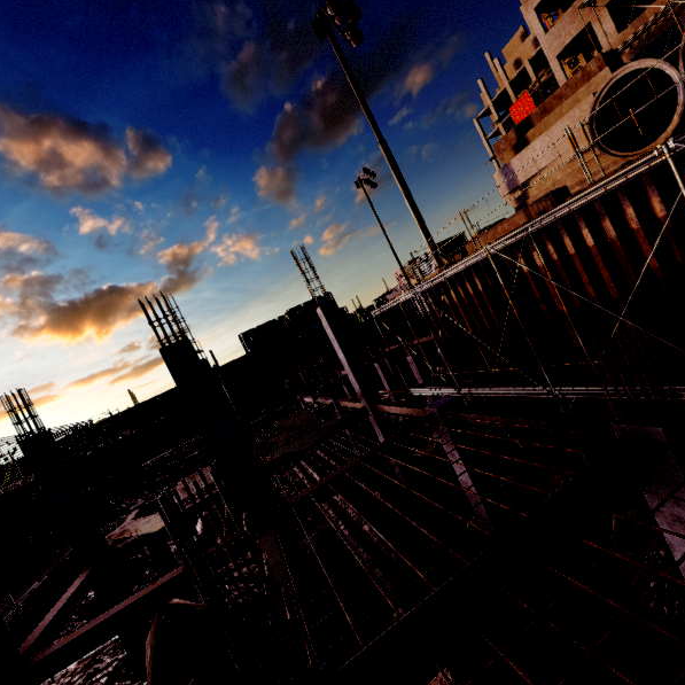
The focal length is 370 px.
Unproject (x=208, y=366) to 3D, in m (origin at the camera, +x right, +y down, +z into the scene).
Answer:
(-4.50, 0.81, 12.35)

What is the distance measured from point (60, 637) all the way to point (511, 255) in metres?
23.3

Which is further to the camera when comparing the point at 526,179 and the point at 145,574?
the point at 145,574

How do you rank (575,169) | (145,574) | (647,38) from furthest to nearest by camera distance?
(647,38) > (145,574) > (575,169)

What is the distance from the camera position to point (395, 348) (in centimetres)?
3108

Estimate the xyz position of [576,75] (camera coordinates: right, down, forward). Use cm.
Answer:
(703, -801, 1106)

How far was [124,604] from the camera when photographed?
274 inches

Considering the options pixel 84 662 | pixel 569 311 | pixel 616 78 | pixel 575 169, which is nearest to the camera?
pixel 616 78

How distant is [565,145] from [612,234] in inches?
195

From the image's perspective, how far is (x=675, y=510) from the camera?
14.9ft

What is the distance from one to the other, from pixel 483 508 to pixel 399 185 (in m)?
12.0

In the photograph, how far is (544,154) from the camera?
1191 cm

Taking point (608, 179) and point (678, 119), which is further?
point (678, 119)

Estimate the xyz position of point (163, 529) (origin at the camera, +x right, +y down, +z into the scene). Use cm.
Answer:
(-567, 594, 1162)

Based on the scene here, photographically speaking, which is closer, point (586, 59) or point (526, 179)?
point (526, 179)

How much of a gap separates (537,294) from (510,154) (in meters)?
6.33

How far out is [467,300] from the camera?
1317 cm

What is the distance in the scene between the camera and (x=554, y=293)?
9.90m

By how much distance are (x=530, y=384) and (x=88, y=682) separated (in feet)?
53.4

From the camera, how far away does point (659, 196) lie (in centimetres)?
702

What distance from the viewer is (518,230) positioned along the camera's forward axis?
26.7 feet

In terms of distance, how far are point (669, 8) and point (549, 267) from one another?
25682 mm

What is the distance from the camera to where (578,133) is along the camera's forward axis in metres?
10.8
